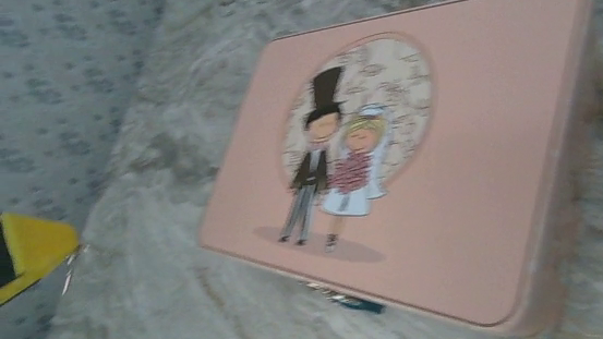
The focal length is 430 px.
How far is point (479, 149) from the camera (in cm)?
20.7
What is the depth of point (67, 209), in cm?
69.5
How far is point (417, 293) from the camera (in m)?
0.204
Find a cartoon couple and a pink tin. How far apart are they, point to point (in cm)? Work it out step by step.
Cartoon couple: at (352, 184), depth ≈ 24.8 cm
Pink tin: at (403, 162), depth ≈ 23.1 cm
Difference across the image ≈ 3.0 cm
Depth difference = 24.8 - 23.1 = 1.7 cm
Straight-line distance = √(difference across the image² + depth difference²) = √(3.0² + 1.7²) = 3.4 cm
